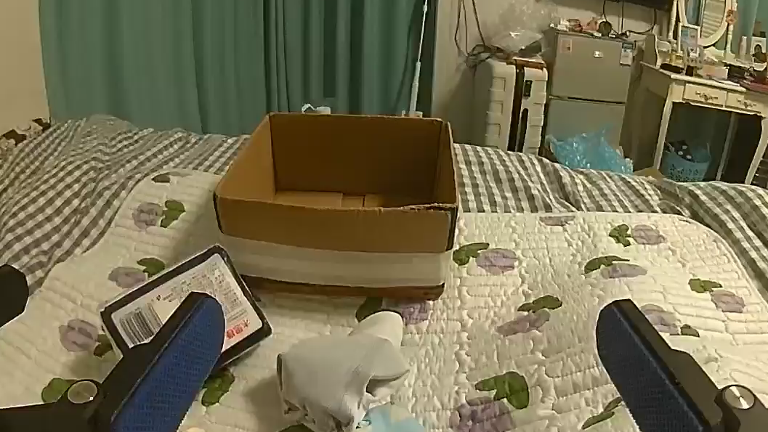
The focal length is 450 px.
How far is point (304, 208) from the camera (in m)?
0.37
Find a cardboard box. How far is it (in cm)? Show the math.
Position in the image: (322, 223)
Edges: (215, 196), (457, 210)
Span in the image = √((457 - 215)² + (210 - 196)²) = 242 px
True span ≈ 21.1 cm
Depth = focal length · true span / span in the image = 450 · 21.1 / 242 = 39.2 cm
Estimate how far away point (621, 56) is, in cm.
188.1
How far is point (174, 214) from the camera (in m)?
0.49
